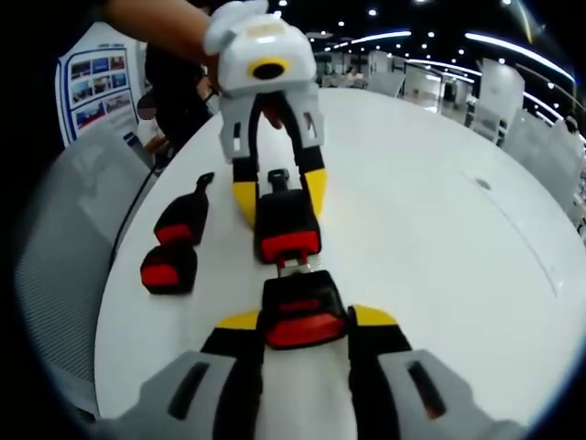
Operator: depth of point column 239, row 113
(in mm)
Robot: 143
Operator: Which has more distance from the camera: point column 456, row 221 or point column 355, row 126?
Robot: point column 355, row 126
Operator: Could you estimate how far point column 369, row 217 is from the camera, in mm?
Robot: 191
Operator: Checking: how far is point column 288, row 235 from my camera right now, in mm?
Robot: 140
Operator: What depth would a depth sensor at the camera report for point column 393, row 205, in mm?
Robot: 202
